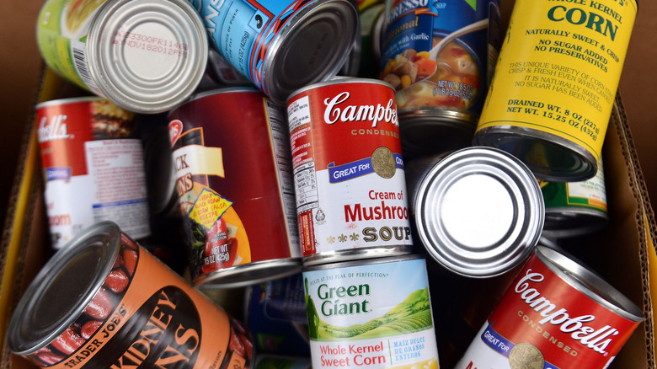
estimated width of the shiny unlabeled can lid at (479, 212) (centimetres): 6.7
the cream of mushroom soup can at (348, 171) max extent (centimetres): 8.9
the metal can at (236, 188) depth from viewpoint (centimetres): 36.1
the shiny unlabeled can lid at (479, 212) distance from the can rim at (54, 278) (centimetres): 22.9
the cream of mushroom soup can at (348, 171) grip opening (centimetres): 5.4
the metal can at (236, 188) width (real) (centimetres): 6.1
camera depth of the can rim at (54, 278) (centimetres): 36.6
